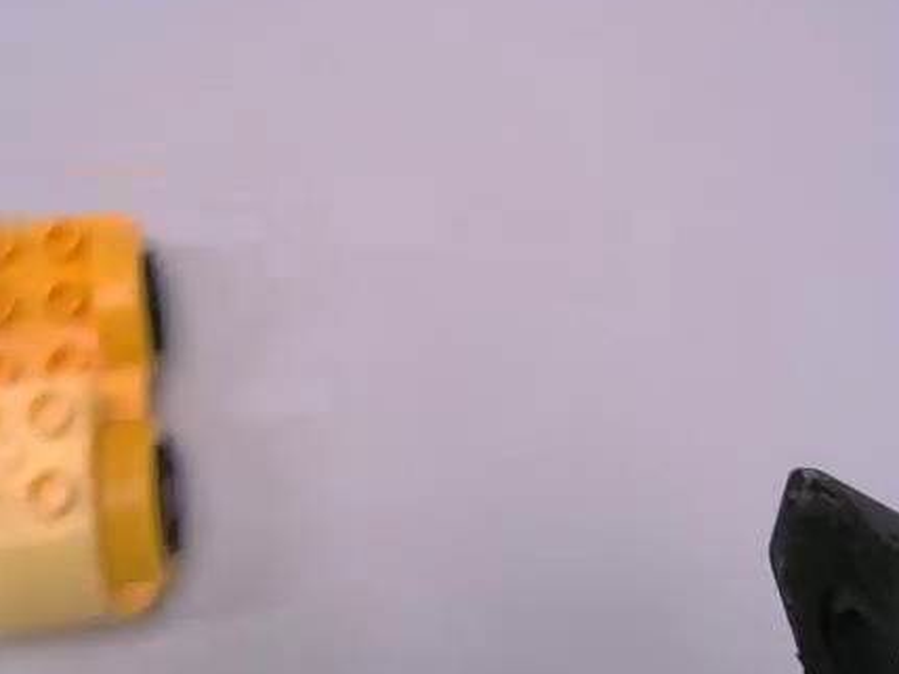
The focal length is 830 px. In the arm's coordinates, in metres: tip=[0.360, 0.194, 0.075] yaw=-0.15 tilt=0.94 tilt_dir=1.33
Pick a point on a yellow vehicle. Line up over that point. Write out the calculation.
Yellow vehicle: pixel (19, 324)
Going straight down, the gripper lands at: (319, 584)
Gap right in the image ≈ -0.072 m
Gap up in the image ≈ 0.053 m
Image right, in the arm's axes = (cos(yaw), sin(yaw)) = (cos(-0.15), sin(-0.15)) = (0.989, -0.149)
Image up, in the arm's axes = (-sin(yaw), cos(yaw)) = (0.149, 0.989)
Move = gap right · image right + gap up · image up = -0.072 · (0.989, -0.149) + 0.053 · (0.149, 0.989) = (-0.063, 0.063) m
New position = tip + move = (0.360, 0.194) + (-0.063, 0.063) = (0.297, 0.257) m
Length of the move = √((-0.063)² + 0.063²) = 0.089 m
Lined up before moving (within 0.02 m)? 0.089 ≥ 0.02, so no
